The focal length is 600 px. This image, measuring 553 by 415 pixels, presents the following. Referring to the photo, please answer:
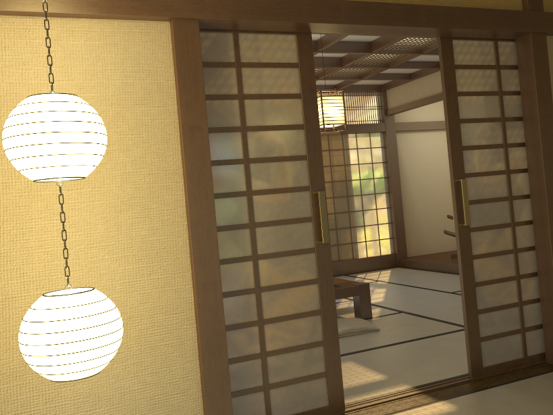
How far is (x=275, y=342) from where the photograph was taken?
339 cm

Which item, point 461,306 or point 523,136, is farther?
point 461,306

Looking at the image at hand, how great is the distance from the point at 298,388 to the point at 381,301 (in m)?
3.57

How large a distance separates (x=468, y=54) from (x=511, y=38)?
1.18ft

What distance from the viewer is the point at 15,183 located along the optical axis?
9.11ft

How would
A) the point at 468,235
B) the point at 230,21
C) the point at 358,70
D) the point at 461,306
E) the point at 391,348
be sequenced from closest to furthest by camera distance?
the point at 230,21 < the point at 468,235 < the point at 391,348 < the point at 461,306 < the point at 358,70

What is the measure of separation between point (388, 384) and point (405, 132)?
21.8 ft

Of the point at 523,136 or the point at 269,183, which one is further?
the point at 523,136

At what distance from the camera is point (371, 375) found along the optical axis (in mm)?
4142

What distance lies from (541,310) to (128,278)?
280 centimetres

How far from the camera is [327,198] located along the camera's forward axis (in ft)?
30.8

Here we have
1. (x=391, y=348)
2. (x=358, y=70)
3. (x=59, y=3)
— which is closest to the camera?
(x=59, y=3)

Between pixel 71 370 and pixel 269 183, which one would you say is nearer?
pixel 71 370

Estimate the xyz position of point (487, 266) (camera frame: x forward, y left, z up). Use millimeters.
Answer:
(3978, -1408, -393)

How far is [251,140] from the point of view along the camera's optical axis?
336 centimetres

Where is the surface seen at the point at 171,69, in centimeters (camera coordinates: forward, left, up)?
(306, 54, 71)

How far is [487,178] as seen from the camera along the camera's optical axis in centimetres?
400

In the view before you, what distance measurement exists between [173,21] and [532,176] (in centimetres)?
259

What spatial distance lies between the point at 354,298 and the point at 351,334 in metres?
0.75

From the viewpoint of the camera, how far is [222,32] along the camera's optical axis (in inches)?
130

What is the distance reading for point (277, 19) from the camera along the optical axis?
322cm

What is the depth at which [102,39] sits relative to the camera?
2936 mm

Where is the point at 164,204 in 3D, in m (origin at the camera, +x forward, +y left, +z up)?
(3.04, 0.57, 0.02)
